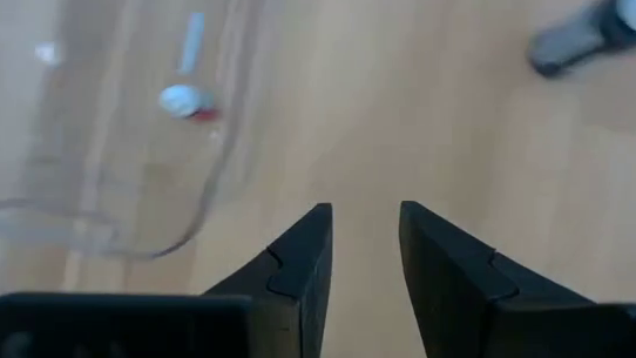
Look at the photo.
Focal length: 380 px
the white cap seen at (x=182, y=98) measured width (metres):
0.027
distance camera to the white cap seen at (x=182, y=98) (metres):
0.237
